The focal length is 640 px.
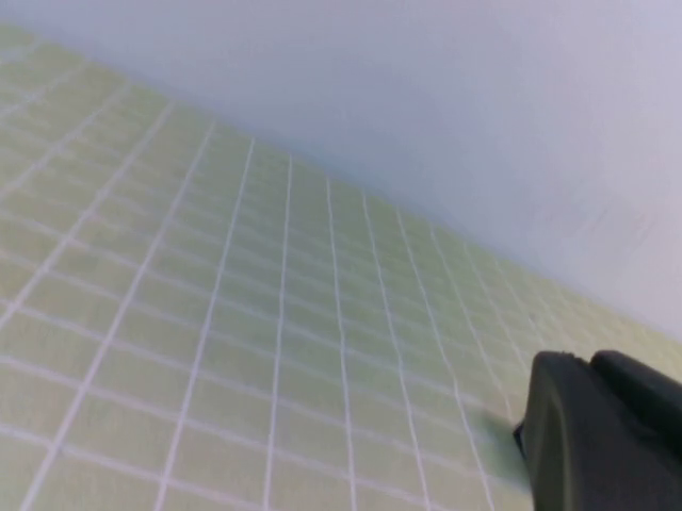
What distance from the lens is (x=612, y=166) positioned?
31.19 inches

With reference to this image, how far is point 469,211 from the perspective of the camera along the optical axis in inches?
32.05

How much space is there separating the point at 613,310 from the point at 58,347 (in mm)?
770

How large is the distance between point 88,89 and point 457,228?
1.501 ft

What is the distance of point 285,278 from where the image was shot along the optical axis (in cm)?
50.0

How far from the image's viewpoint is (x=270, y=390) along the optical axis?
14.95 inches

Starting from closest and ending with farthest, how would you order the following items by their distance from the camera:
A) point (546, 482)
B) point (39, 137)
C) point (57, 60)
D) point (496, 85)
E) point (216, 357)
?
point (546, 482) < point (216, 357) < point (39, 137) < point (57, 60) < point (496, 85)

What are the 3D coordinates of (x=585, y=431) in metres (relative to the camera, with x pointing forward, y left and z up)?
(0.085, -0.033, -0.022)

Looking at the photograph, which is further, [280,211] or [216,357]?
[280,211]

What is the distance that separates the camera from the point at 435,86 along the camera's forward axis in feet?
2.396

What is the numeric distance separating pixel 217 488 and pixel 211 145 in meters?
0.431

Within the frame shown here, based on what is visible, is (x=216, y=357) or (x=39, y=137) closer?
(x=216, y=357)

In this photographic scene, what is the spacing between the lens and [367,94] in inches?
28.78

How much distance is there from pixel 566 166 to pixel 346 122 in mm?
275

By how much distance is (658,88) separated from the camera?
29.32 inches

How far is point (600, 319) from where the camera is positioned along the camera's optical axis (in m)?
0.823

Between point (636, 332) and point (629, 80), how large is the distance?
326 millimetres

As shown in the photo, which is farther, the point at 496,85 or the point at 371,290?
the point at 496,85

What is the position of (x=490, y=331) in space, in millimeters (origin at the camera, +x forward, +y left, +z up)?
(614, -146, -65)

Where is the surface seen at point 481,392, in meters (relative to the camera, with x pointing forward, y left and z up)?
(0.505, -0.113, -0.101)

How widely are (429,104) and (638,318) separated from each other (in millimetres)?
442

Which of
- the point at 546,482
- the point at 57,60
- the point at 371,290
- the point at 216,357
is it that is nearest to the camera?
the point at 546,482

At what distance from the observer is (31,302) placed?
340 millimetres
